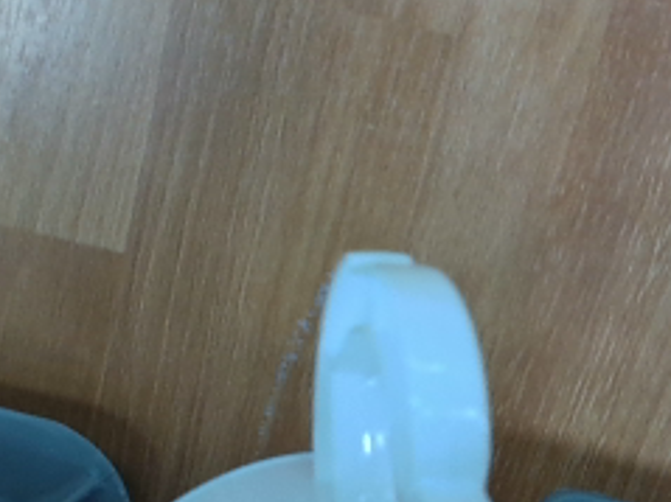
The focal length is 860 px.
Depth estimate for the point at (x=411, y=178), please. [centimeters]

Roughly 17.2 cm from the viewpoint.

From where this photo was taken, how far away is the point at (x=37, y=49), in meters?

Roughly 0.169 m.

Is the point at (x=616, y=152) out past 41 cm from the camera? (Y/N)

N

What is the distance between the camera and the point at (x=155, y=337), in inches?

I'd say 7.2 in.

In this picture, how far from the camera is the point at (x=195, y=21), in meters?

That's 0.167 m.

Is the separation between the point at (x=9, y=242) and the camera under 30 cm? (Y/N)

Y

